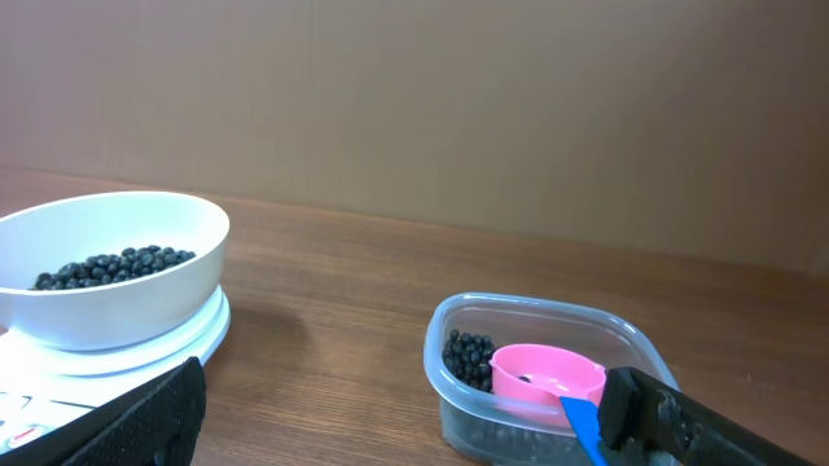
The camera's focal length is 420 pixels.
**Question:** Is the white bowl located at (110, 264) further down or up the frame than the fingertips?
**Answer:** up

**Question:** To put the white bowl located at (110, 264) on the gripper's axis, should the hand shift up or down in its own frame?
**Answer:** down

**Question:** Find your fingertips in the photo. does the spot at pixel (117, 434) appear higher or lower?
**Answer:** lower

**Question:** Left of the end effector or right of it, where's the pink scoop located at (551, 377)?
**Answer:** right

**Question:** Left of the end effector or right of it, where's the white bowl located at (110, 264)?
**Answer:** left

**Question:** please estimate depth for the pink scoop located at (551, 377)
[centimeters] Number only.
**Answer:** 30.9

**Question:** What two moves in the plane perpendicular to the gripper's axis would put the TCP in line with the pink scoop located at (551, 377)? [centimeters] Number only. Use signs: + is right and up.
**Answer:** (10.3, -15.5)

